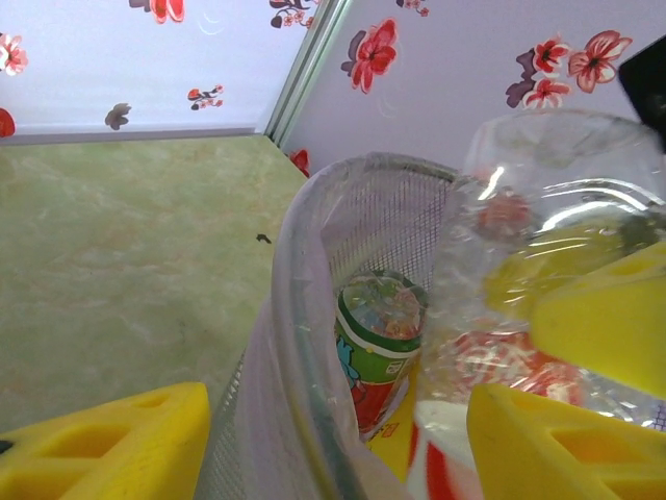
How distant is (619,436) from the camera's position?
0.067 metres

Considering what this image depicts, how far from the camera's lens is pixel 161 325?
39.8 centimetres

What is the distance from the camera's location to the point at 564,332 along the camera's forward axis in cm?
11.9

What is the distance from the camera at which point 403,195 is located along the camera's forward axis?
0.210 meters

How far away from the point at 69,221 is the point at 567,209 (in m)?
0.460

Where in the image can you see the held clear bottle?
(552, 209)

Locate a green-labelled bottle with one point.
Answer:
(381, 333)

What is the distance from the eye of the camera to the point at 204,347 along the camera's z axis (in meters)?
0.404

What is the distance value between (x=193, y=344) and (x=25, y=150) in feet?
1.013

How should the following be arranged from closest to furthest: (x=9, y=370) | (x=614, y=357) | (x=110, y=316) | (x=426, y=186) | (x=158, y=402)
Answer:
(x=158, y=402) → (x=614, y=357) → (x=426, y=186) → (x=9, y=370) → (x=110, y=316)

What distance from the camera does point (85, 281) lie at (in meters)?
0.392

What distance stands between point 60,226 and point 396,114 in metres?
0.505

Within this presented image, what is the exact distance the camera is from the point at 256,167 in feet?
2.223

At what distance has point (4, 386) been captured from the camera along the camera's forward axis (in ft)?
0.992

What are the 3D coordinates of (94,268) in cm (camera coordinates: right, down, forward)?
(-23.9, 1.9, 40.6)

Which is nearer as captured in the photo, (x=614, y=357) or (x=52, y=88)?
(x=614, y=357)

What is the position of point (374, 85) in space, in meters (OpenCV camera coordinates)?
(0.069, -0.275, 0.685)

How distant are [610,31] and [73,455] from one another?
0.638 metres

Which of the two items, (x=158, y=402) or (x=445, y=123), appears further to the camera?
(x=445, y=123)
